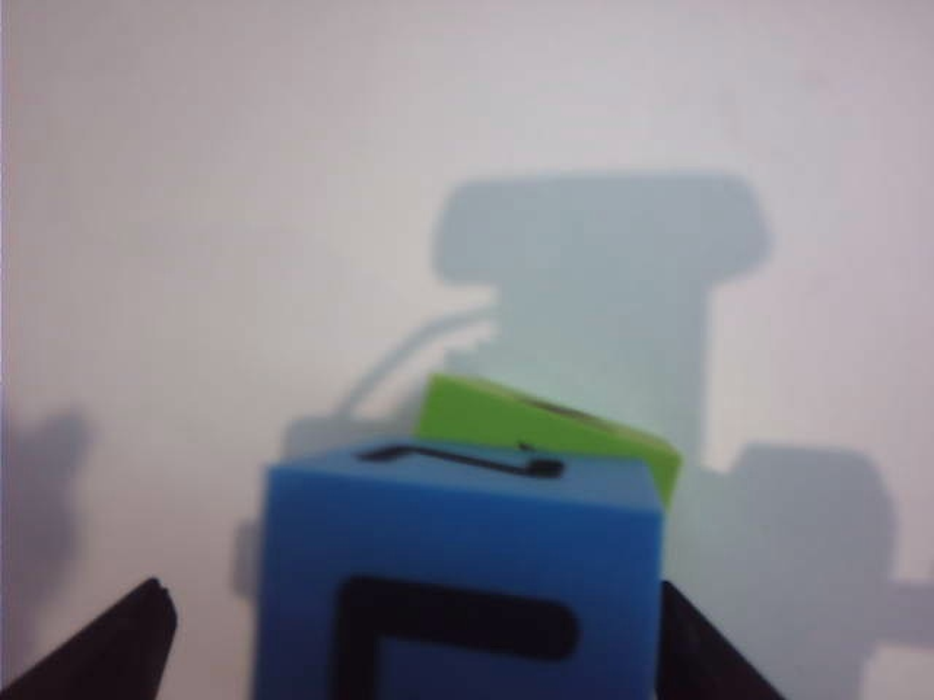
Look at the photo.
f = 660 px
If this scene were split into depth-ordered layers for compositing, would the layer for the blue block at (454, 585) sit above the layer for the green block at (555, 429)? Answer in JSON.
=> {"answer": "yes"}
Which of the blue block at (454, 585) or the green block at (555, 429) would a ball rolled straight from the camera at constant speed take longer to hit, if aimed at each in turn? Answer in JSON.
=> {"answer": "the green block"}
